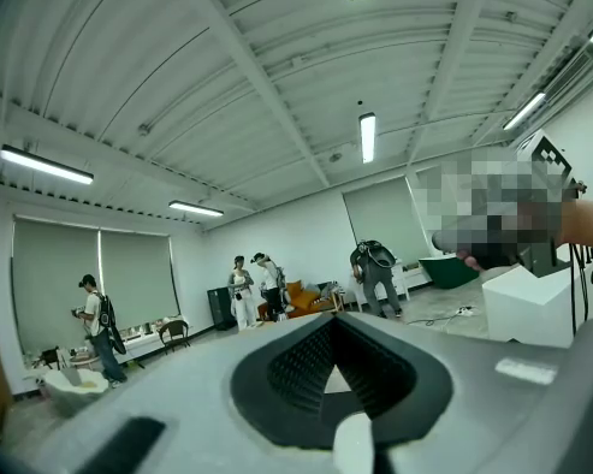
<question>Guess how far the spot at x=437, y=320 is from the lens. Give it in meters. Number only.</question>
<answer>1.84</answer>
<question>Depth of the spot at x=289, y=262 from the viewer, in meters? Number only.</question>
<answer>4.27</answer>
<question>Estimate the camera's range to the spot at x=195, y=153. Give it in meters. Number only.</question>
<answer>2.24</answer>
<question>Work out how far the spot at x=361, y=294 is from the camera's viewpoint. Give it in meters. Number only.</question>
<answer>3.31</answer>
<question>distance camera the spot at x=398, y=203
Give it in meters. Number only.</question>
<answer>3.66</answer>
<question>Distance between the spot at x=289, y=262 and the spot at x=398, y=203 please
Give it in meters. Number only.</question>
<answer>2.90</answer>
